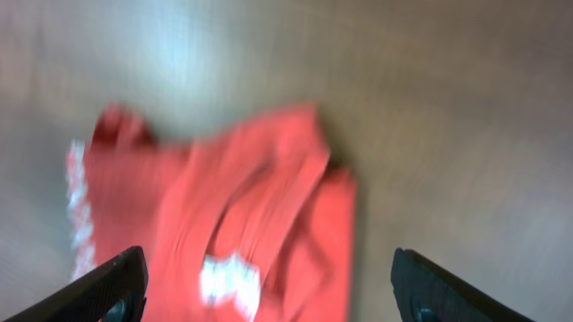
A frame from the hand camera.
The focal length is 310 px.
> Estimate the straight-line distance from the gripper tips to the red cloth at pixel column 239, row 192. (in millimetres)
106
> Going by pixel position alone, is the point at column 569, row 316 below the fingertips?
yes
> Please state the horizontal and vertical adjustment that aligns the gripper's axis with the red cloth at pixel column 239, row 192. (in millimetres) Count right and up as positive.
-24, -36
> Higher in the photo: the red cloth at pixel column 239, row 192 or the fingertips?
the red cloth at pixel column 239, row 192
